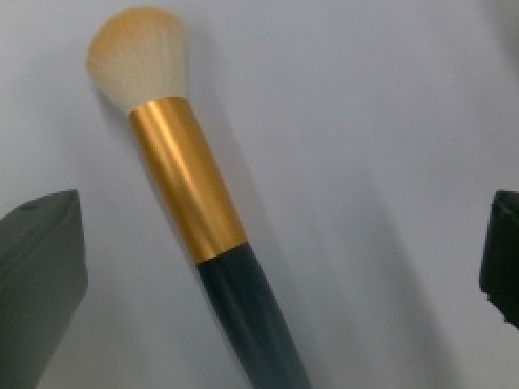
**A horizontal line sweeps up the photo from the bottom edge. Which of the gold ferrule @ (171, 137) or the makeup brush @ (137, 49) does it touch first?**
The gold ferrule

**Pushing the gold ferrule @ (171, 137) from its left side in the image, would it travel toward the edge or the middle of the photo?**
The middle

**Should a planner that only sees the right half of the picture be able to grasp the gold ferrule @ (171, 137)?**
No

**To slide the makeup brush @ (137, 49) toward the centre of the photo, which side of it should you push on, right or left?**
Left

